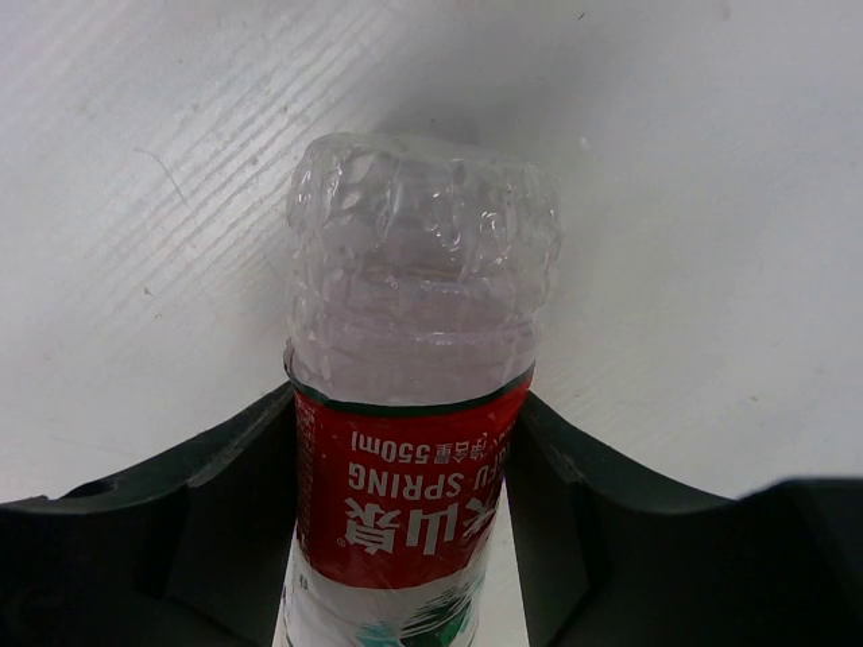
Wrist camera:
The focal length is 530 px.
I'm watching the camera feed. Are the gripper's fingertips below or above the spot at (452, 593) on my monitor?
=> Above.
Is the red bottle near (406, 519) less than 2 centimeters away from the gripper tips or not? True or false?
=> False.
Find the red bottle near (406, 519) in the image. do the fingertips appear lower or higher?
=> Higher.
